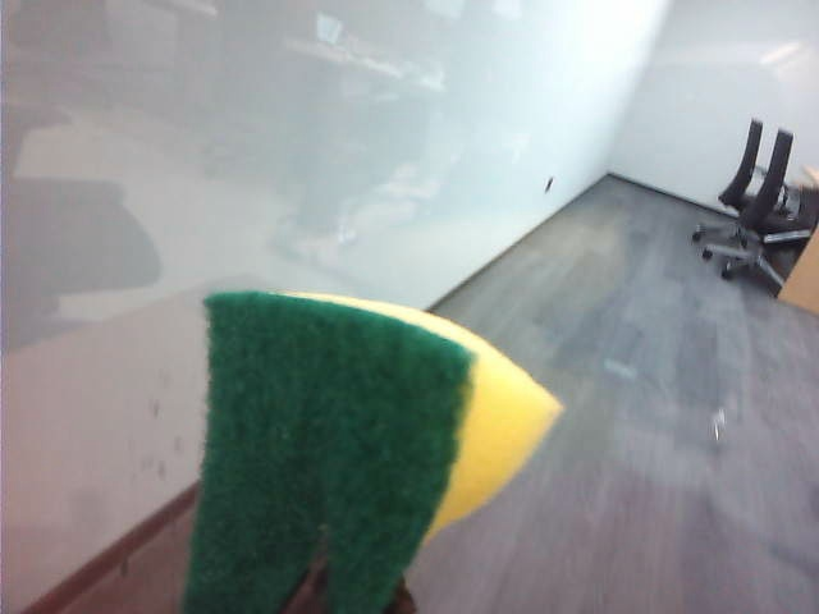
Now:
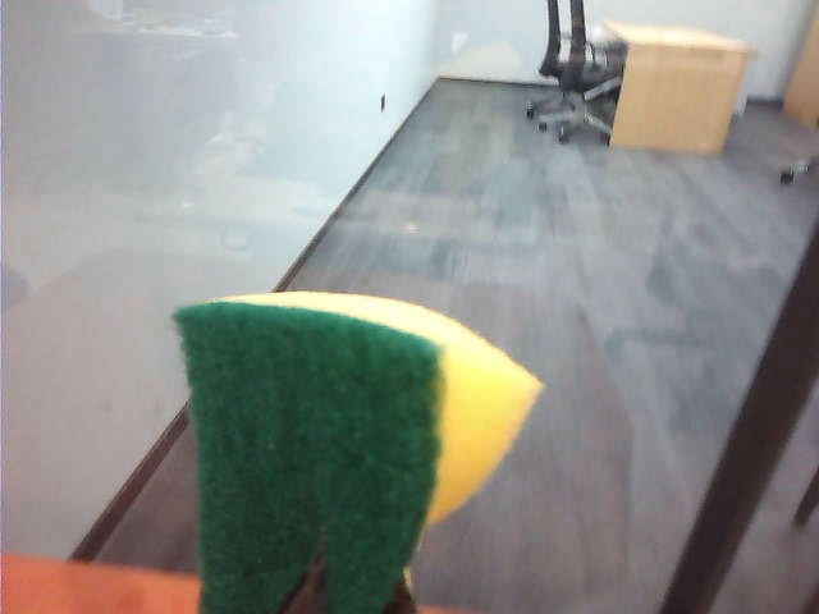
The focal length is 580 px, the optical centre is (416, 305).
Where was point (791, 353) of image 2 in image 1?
out of view
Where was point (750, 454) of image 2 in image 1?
out of view
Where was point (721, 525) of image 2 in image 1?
out of view
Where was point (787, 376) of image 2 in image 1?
out of view
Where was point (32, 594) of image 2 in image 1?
out of view
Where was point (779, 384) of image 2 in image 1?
out of view
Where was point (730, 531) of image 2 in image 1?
out of view
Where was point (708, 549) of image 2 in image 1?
out of view
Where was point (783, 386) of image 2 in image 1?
out of view
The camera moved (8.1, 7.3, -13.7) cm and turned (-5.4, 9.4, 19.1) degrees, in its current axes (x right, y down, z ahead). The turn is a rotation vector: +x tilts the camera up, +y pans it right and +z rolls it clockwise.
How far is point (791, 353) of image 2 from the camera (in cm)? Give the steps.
Same point in image 1: out of view, so can't triangulate
Depth ≈ 34.7 cm
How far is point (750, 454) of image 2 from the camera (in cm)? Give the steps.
Same point in image 1: out of view, so can't triangulate
Depth ≈ 38.7 cm
